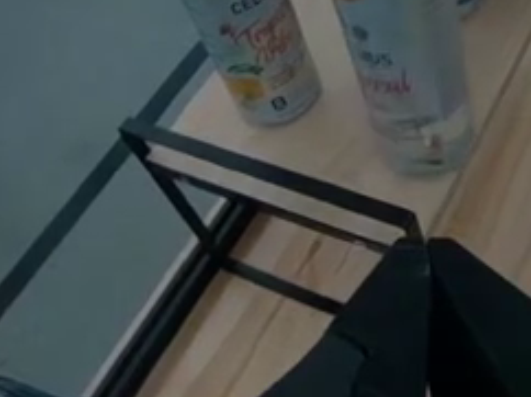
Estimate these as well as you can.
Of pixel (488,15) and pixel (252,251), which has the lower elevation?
Pixel (252,251).
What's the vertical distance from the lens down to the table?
0.474 metres.
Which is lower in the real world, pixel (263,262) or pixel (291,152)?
Pixel (263,262).
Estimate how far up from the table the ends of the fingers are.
0.377 metres.
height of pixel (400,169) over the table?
0.149 metres.
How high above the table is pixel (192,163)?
0.167 metres.
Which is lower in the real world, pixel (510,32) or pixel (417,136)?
Pixel (510,32).
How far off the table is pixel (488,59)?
0.147 metres.
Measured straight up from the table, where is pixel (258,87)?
0.189 metres.
